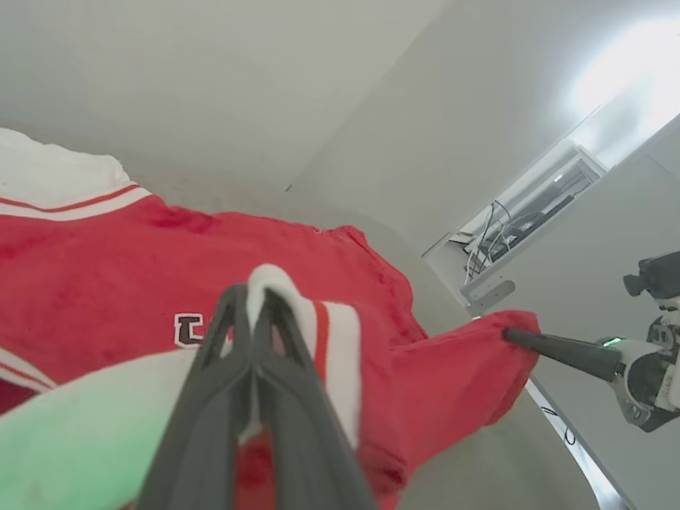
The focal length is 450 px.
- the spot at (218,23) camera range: 18 inches.
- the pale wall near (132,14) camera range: 15 inches.
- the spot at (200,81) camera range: 19 inches.
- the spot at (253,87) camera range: 22 inches.
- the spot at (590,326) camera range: 55 inches.
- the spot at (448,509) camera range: 13 inches.
